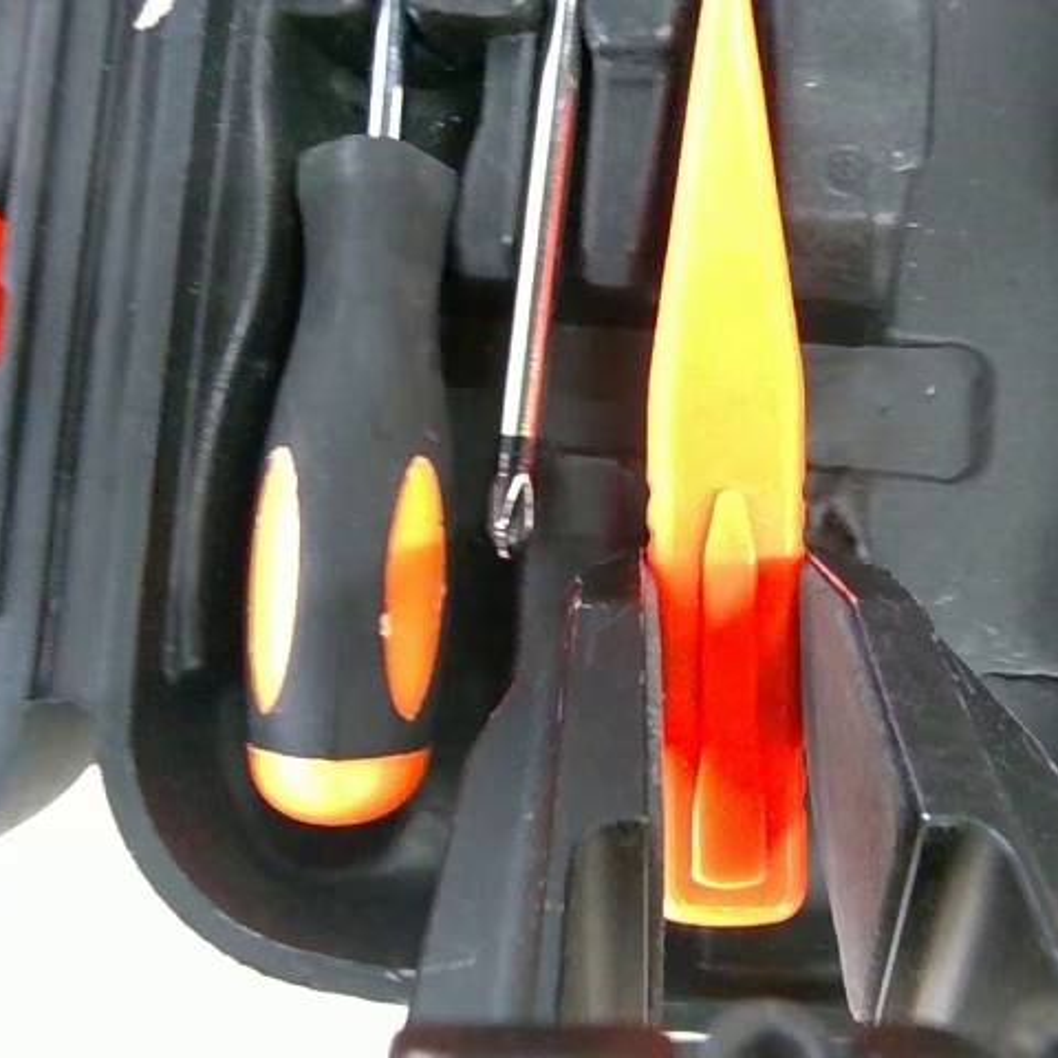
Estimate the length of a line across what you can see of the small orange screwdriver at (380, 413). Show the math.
Real size: about 2.0 cm
Opposite edges: (275, 406), (447, 419)
Size in pixels = sqrt((447 - 275)^2 + (419 - 406)^2) = 172 px
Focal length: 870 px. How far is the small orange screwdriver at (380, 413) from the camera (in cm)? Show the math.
Distance = focal length * real size / size in pixels = 870 * 2.0 / 172 = 10.1 cm
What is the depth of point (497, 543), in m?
0.10
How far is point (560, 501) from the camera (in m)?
0.11
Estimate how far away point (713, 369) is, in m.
0.09
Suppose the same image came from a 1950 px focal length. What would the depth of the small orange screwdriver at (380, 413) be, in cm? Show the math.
Distance = focal length * real size / size in pixels = 1950 * 2.0 / 172 = 22.7 cm
